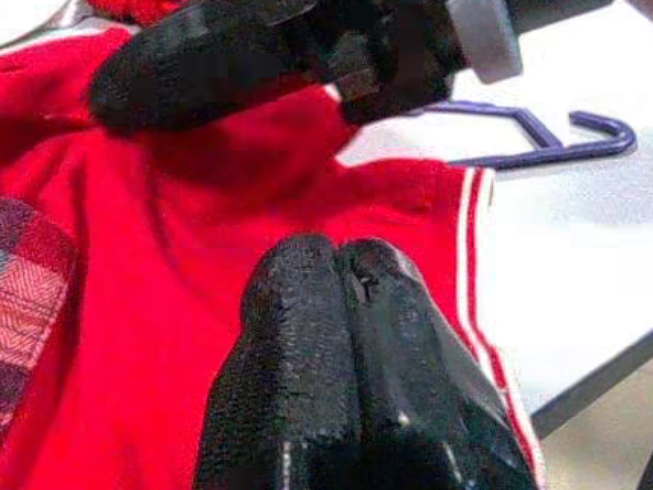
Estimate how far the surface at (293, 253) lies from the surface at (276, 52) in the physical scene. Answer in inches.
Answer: 3.4 in
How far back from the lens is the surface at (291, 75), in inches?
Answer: 6.1 in
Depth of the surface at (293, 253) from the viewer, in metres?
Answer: 0.082 m
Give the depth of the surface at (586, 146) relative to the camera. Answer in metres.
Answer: 0.275 m
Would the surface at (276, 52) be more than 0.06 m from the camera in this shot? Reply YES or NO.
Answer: YES
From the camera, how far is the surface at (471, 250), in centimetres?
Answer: 20.7 cm
